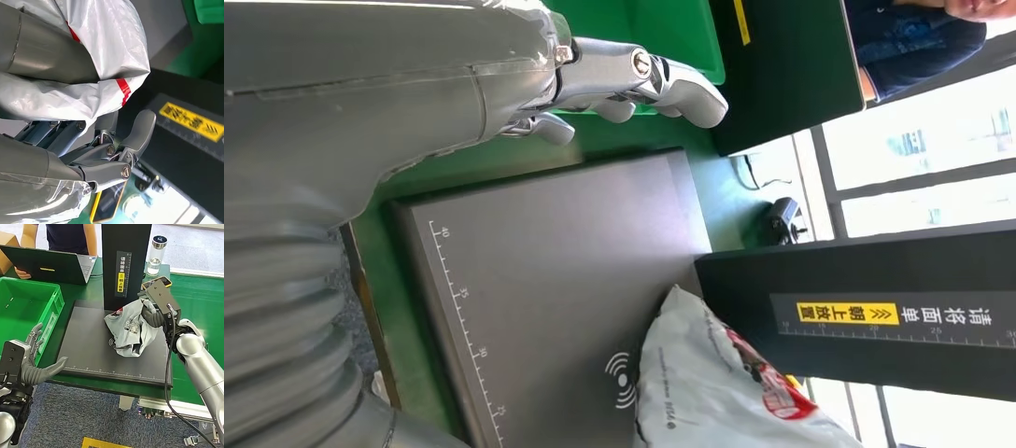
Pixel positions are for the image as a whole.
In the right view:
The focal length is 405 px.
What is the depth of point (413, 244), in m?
0.259
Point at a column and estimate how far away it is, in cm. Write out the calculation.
Pixel: (879, 312)
Opposite edges: (856, 239), (856, 382)
Size in pixels = 382 - 239 = 143 px
Actual size ≈ 13.4 cm
Distance = focal length · actual size / size in pixels = 405 · 13.4 / 143 = 38.0 cm
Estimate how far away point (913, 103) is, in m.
2.514
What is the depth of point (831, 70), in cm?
42.4
